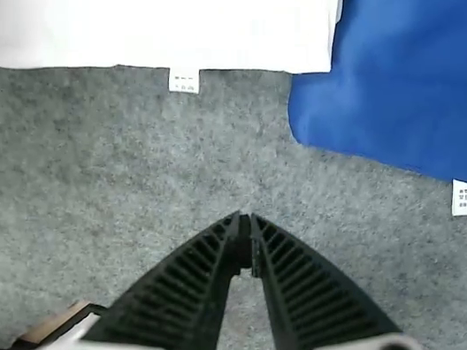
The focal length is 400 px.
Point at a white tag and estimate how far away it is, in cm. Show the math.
Pixel: (466, 192)
Edges: (465, 182), (465, 215)
Size in pixels = 215 − 182 = 33 px
Actual size ≈ 1.8 cm
Depth = focal length × actual size / size in pixels = 400 × 1.8 / 33 = 21.8 cm
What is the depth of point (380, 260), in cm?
24.6
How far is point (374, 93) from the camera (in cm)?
18.0
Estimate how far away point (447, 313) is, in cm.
26.4
